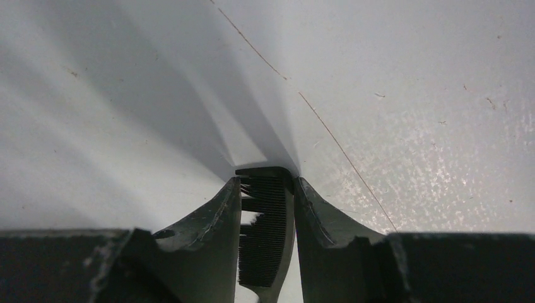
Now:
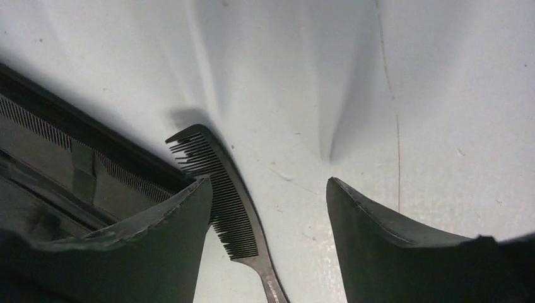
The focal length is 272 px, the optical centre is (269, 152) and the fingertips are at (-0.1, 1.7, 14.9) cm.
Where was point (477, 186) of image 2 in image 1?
[414, 118]
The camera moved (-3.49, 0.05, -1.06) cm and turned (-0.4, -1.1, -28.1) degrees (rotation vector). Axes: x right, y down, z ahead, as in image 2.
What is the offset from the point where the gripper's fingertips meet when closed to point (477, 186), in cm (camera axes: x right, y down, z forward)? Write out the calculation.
Match in image 1: (414, 118)
Lens distortion: small
Without the rotation = (414, 118) rotated by (0.4, 1.1, 28.1) degrees = (420, 190)
Disparity in x = 420 - 477 = -57 px
Pixels from centre = 420 - 269 = 151 px
Depth = (focal length · move right - pixels from centre · move ahead) / disparity = (272 · (-3.49) - 151 · (-1.06)) / (-57) = (-949.28 - (-160.06)) / (-57) = -789.22 / (-57) = 13.8 cm
Right of the camera = (x - centre x) · depth / focal length = (477 - 269) · 13.8 / 272 = 10.6 cm
Down from the camera = (y - centre y) · depth / focal length = (186 - 152) · 13.8 / 272 = 1.7 cm
Offset = (right, down, depth) - fingertips = (10.6, 1.7, 13.8) - (-0.1, 1.7, 14.9) = (10.7, 0.0, -1.1) cm
Between the fingers? no
